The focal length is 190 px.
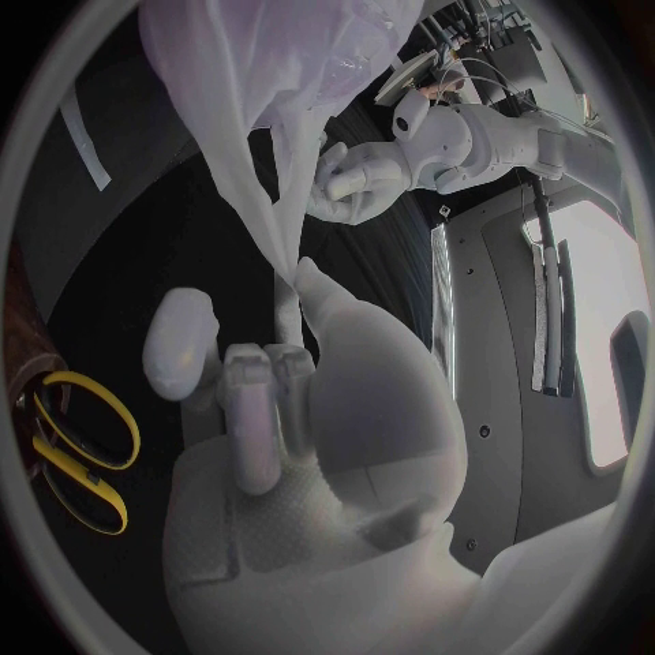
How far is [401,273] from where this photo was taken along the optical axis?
4.124ft

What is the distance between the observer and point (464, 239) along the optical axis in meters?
1.684

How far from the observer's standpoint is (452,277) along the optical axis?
64.52 inches

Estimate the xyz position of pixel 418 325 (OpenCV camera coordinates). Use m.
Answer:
(0.748, -0.008, 1.314)

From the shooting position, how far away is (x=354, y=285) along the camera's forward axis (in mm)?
873

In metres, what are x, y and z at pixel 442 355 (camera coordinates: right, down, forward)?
(1.048, 0.200, 1.387)

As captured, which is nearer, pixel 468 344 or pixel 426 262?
pixel 468 344

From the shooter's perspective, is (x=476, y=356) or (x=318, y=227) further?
(x=476, y=356)

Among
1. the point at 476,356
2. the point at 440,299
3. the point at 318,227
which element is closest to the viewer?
the point at 318,227

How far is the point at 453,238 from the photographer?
182.7 centimetres

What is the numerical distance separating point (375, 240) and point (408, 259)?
48.5 cm

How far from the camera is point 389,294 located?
108.2 centimetres

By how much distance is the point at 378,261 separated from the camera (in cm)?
105.9

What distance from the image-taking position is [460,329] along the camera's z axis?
4.431ft

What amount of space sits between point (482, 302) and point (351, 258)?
1.331 meters

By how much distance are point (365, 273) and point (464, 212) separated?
212.5 cm

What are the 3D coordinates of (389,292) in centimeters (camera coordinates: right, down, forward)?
(42.0, -16.8, 108.5)

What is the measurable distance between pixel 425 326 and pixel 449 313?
14.51 inches

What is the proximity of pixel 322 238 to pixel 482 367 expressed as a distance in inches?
53.66

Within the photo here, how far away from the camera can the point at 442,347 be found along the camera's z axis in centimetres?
141.6

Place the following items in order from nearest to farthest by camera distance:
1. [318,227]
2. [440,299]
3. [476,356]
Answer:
[318,227] → [476,356] → [440,299]

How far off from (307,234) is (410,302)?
0.913 m
